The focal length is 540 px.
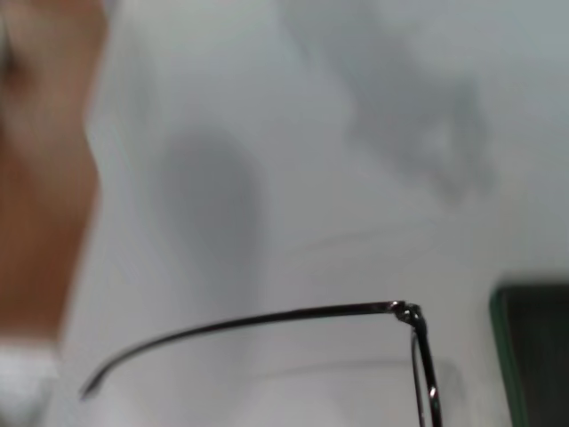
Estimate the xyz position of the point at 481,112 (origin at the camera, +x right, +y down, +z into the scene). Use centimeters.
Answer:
(11.5, -6.2, 32.7)

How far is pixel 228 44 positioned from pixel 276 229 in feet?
0.45

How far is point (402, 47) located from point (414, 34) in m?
0.01

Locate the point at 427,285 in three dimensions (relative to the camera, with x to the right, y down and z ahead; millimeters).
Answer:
(70, 36, 279)

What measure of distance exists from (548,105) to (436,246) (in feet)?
0.40

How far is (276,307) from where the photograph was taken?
27.5 cm

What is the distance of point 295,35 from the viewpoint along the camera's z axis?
359 millimetres

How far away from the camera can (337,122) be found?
320 millimetres

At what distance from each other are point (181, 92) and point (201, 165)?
0.06 meters

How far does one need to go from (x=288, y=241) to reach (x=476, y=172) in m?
0.12

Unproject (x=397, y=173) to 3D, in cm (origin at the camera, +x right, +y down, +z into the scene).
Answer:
(6.0, -2.3, 30.3)

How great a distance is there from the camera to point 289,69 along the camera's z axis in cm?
34.2

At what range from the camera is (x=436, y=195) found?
0.30 m

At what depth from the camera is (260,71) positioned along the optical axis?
342 millimetres

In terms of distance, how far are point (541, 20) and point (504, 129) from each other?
0.10 metres

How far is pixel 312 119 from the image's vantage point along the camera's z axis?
0.32 metres

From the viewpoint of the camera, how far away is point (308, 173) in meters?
0.30

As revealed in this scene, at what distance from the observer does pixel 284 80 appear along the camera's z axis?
33.6 cm
